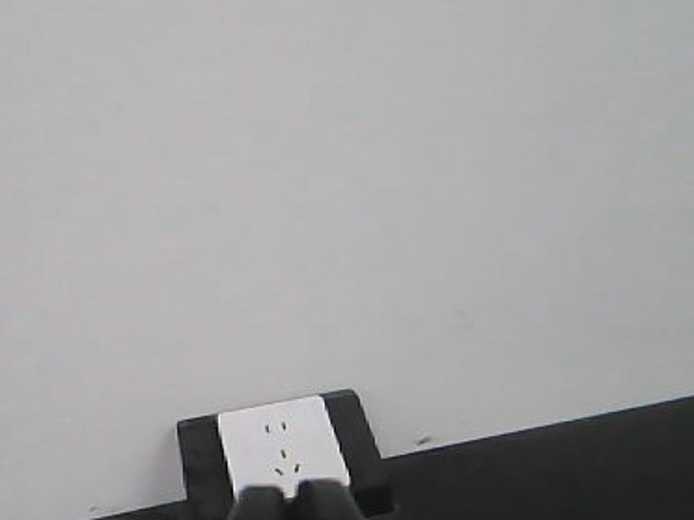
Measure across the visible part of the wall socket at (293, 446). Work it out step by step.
True size: about 8.5 cm
Edges: (227, 461), (336, 437)
Size in pixels = sqrt((336 - 227)^2 + (461 - 437)^2) = 112 px
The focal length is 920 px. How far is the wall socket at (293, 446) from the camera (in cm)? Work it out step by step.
Distance from the camera = focal length * true size / size in pixels = 920 * 8.5 / 112 = 69.8 cm
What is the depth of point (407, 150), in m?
0.705
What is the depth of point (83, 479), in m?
0.724
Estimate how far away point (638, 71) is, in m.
0.725
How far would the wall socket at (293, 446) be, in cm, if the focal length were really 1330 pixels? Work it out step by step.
Distance from the camera = focal length * true size / size in pixels = 1330 * 8.5 / 112 = 100.9 cm
